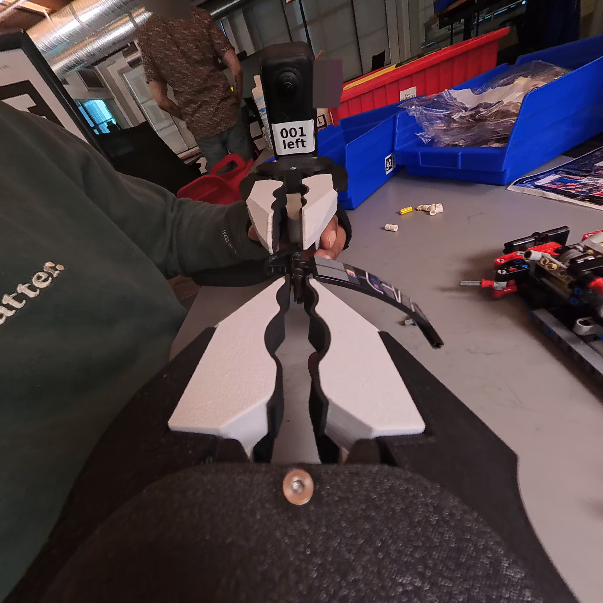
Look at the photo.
**How much farther from the camera is the spot at pixel (599, 111) than the spot at pixel (557, 256)?**
5.9 inches

**How far is it from the spot at pixel (129, 429) over to the spot at pixel (77, 16)?**
244.2 inches

**As seen in the photo, which lies farther from the camera: the spot at pixel (129, 429) or the spot at pixel (181, 65)?**
The spot at pixel (181, 65)

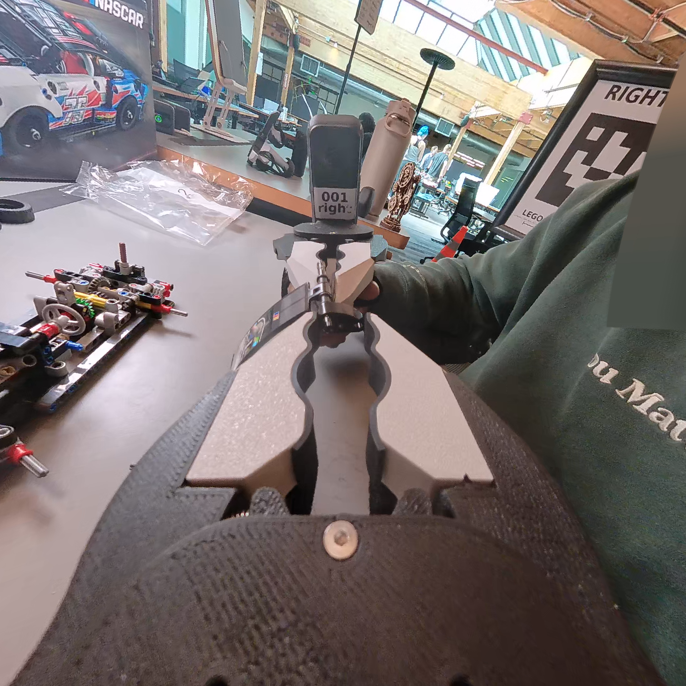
**How much farther from the camera is the spot at pixel (371, 120) than the spot at pixel (598, 115)?**
18.8 inches

**How far is it from the spot at pixel (265, 234) over to the spot at pixel (84, 416)?**
18.2 inches

**As seen in the photo, which lies farther from the camera: the spot at pixel (118, 38) or the spot at pixel (411, 412)?**
The spot at pixel (118, 38)

